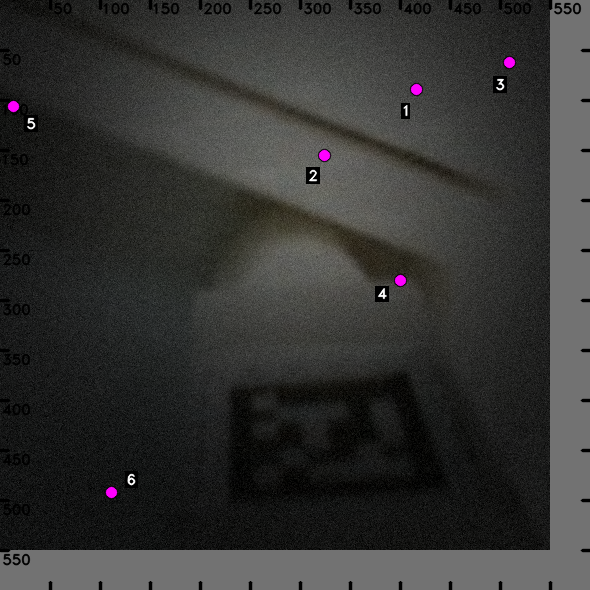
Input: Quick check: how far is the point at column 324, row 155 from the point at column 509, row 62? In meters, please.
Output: 0.03 m
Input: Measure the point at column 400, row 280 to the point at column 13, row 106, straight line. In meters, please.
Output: 0.07 m
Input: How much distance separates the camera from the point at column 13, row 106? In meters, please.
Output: 0.15 m
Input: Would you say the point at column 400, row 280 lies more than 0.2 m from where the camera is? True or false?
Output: False
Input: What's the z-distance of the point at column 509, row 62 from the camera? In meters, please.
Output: 0.13 m
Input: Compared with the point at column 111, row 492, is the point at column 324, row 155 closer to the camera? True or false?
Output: True
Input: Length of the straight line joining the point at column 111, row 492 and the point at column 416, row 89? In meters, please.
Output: 0.07 m
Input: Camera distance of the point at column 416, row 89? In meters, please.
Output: 0.13 m
